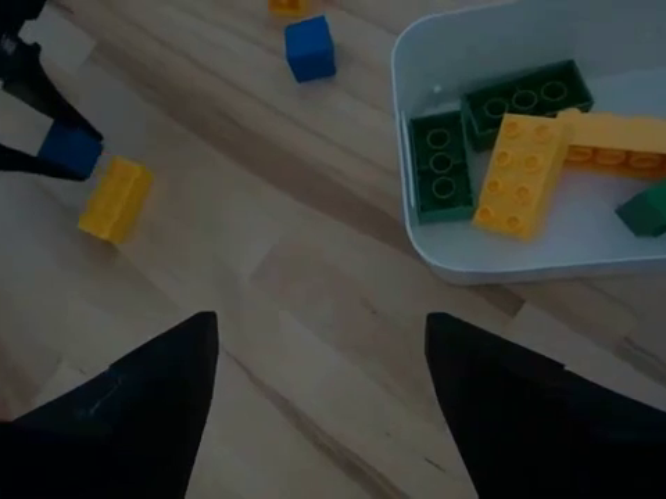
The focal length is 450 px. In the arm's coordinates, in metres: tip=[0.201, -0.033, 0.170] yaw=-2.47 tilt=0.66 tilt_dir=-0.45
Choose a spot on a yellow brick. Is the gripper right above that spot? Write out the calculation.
Yellow brick: at (641, 147)
Where the gripper would land: (396, 346)
Error right in the image ~ 0.133 m
Error up in the image ~ 0.098 m
Image right, in the arm's axes = (cos(yaw), sin(yaw)) = (cos(-2.47), sin(-2.47)) = (-0.783, -0.622)
Image up, in the arm's axes = (-sin(yaw), cos(yaw)) = (0.622, -0.783)
Move = error right * image right + error up * image up = 0.133 * (-0.783, -0.622) + 0.098 * (0.622, -0.783) = (-0.043, -0.159) m
New position = tip + move = (0.201, -0.033) + (-0.043, -0.159) = (0.158, -0.192) m
Distance to move = sqrt((-0.043)**2 + (-0.159)**2) = 0.165 m
Lined up (within 0.02 m)? 0.165 >= 0.02, so no
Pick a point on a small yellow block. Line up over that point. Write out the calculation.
Small yellow block: at (107, 221)
Where the gripper would land: (396, 346)
Error right in the image ~ -0.207 m
Error up in the image ~ 0.094 m
Image right, in the arm's axes = (cos(yaw), sin(yaw)) = (cos(-2.47), sin(-2.47)) = (-0.783, -0.622)
Image up, in the arm's axes = (-sin(yaw), cos(yaw)) = (0.622, -0.783)
Move = error right * image right + error up * image up = -0.207 * (-0.783, -0.622) + 0.094 * (0.622, -0.783) = (0.221, 0.055) m
New position = tip + move = (0.201, -0.033) + (0.221, 0.055) = (0.422, 0.022) m
Distance to move = sqrt(0.221**2 + 0.055**2) = 0.228 m
Lined up already (within 0.02 m)? 0.228 >= 0.02, so no
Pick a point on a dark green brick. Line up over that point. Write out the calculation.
Dark green brick: at (443, 189)
Where the gripper would land: (396, 346)
Error right in the image ~ 0.034 m
Error up in the image ~ 0.091 m
Image right, in the arm's axes = (cos(yaw), sin(yaw)) = (cos(-2.47), sin(-2.47)) = (-0.783, -0.622)
Image up, in the arm's axes = (-sin(yaw), cos(yaw)) = (0.622, -0.783)
Move = error right * image right + error up * image up = 0.034 * (-0.783, -0.622) + 0.091 * (0.622, -0.783) = (0.030, -0.092) m
New position = tip + move = (0.201, -0.033) + (0.030, -0.092) = (0.231, -0.125) m
Distance to move = sqrt(0.030**2 + (-0.092)**2) = 0.097 m
Lined up already (within 0.02 m)? 0.097 >= 0.02, so no
